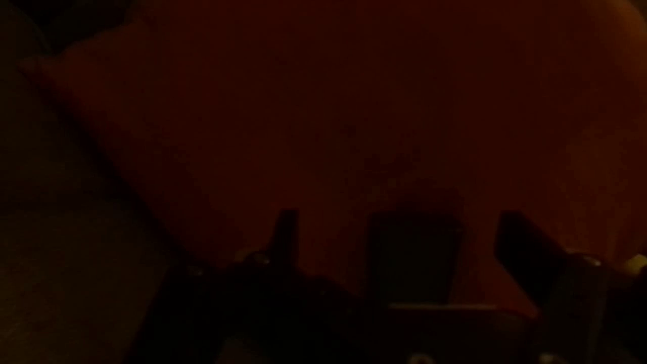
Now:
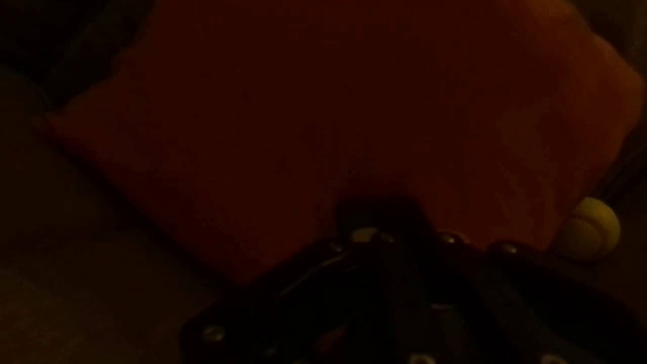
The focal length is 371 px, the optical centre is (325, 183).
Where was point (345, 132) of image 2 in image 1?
[387, 131]
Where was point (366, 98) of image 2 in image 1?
[418, 95]
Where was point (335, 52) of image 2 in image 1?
[391, 37]
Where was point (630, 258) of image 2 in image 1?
out of view
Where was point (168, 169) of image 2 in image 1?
[170, 141]
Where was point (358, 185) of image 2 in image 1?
[392, 196]
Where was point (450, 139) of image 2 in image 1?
[509, 159]
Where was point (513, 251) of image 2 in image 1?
on the gripper
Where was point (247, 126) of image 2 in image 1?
[273, 106]
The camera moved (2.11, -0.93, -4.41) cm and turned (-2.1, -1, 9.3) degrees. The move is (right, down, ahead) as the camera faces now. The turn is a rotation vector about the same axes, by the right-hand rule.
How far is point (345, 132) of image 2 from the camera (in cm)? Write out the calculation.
In image 1: (387, 131)
Lens distortion: small
Corrected for the turn = (387, 131) rotated by (2.1, 1, -9.3) degrees = (384, 107)
Parallax in x = 384 - 345 = 39 px
Pixels from centre = 384 - 325 = 59 px
Depth = (focal length * move right - pixels from centre * move ahead) / parallax = (371 * 2.11 - 59 * (-4.41)) / 39 = (782.81 - (-260.19)) / 39 = 1043 / 39 = 26.7 cm
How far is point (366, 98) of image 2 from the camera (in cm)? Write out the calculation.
In image 1: (418, 95)
Lens distortion: small
Corrected for the turn = (418, 95) rotated by (2.1, 1, -9.3) degrees = (409, 65)
Parallax in x = 409 - 366 = 43 px
Pixels from centre = 409 - 325 = 84 px
Depth = (focal length * move right - pixels from centre * move ahead) / parallax = (371 * 2.11 - 84 * (-4.41)) / 43 = (782.81 - (-370.44)) / 43 = 1153.25 / 43 = 26.8 cm
